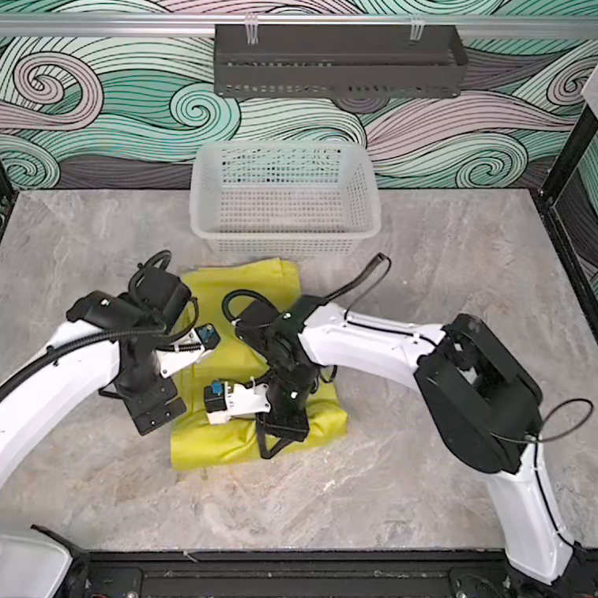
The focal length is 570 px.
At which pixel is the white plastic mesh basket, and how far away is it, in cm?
(316, 195), 121.5 cm
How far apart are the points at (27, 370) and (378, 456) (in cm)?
58.3
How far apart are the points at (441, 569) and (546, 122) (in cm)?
84.6
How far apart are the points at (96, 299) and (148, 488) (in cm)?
39.0
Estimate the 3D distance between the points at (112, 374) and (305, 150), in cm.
75.8
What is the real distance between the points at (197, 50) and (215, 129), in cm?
18.0
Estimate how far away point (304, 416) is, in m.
0.812
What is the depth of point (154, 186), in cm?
126.2
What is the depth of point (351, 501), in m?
0.835
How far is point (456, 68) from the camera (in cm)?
93.1
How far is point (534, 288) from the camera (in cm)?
108.0
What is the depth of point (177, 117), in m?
1.145
